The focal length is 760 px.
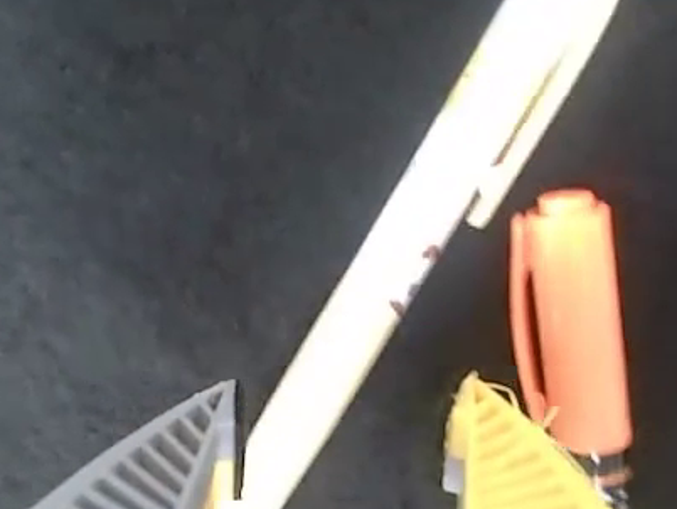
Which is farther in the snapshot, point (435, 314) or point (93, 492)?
point (435, 314)

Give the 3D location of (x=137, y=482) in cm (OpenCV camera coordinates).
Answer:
(-2.7, 3.0, 10.1)

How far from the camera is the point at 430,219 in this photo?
0.136m

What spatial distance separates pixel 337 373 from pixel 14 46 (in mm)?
82

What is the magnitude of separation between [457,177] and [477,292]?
0.070ft

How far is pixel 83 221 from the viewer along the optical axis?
138 millimetres

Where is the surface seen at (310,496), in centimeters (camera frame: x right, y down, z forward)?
(-0.6, 4.8, 15.2)

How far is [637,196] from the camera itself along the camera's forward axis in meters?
0.134

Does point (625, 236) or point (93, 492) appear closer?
point (93, 492)

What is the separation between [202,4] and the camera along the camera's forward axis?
12.8 cm

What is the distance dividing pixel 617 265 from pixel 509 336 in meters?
0.022

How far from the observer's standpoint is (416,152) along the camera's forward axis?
133 mm

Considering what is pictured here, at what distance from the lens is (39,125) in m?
0.134

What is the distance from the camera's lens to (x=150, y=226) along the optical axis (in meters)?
0.138

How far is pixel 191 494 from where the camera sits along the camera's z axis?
0.336 feet

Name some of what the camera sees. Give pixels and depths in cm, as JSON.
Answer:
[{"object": "cream pen", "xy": [437, 208], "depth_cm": 13.5}, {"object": "orange-capped marker", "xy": [571, 317], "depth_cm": 13.5}]

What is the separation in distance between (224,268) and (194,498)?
0.047 m
